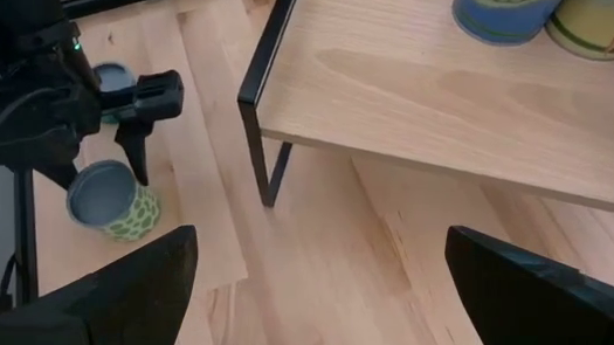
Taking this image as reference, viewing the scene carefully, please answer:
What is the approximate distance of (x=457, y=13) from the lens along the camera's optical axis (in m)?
0.294

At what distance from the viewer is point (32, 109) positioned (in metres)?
0.238

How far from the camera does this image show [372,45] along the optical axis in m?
0.296

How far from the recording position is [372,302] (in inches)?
13.59

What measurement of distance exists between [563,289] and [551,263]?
0.046 ft

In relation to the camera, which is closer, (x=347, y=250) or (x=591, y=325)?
(x=591, y=325)

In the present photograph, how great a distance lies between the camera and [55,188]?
0.396 metres

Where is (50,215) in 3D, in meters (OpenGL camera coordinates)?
(-0.267, -0.045, -0.382)

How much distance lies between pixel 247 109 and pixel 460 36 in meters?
0.183

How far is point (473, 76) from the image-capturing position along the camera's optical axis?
0.924 ft

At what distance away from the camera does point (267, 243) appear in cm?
37.0

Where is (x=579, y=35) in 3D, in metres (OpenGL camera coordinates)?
(0.192, 0.096, -0.273)

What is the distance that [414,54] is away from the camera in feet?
0.960

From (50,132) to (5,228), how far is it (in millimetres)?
219

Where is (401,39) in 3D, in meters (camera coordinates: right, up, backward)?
(0.074, 0.104, -0.299)

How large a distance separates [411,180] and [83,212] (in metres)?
0.320

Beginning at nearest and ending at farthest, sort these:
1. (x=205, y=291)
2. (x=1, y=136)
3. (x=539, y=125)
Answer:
(x=1, y=136) < (x=539, y=125) < (x=205, y=291)

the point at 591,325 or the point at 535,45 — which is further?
the point at 535,45

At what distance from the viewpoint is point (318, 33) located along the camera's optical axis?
0.983 ft

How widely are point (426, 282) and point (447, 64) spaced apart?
0.193 m

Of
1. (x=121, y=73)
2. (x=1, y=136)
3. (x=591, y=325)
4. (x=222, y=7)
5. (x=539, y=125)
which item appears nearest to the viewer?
(x=591, y=325)

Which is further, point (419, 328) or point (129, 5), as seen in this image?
point (129, 5)

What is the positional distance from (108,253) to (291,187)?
194 mm
